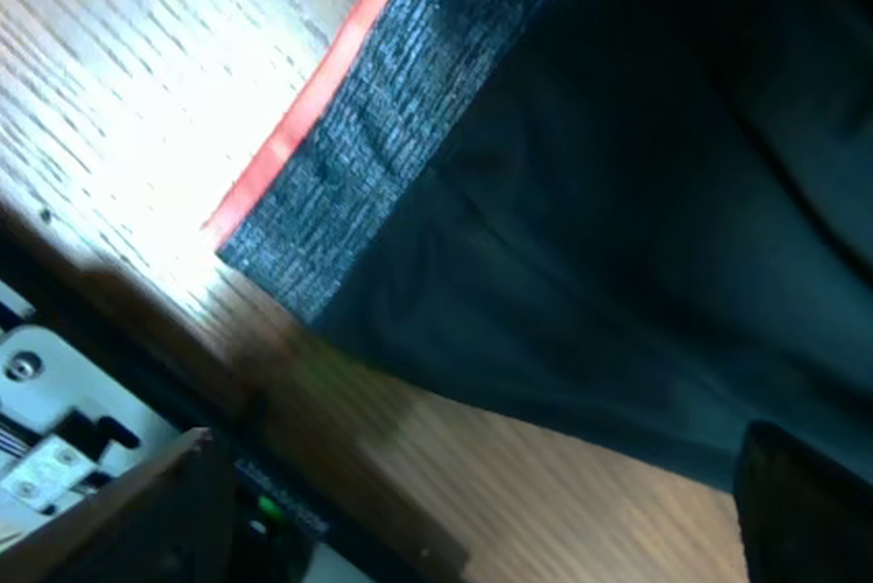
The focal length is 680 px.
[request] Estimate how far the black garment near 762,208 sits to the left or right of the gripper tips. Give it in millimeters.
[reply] For the black garment near 762,208: 102 mm to the right.
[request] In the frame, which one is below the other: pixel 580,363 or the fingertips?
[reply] The fingertips appear below pixel 580,363 in the frame.
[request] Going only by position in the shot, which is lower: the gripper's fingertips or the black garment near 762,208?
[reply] The gripper's fingertips are lower in the shot.
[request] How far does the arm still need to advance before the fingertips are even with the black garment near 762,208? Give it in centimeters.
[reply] Something like 14.1 cm.
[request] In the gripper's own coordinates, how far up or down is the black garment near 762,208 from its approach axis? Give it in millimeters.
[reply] For the arm to point straight at the black garment near 762,208, its up/down shift in the end effector's frame is 27 mm down.
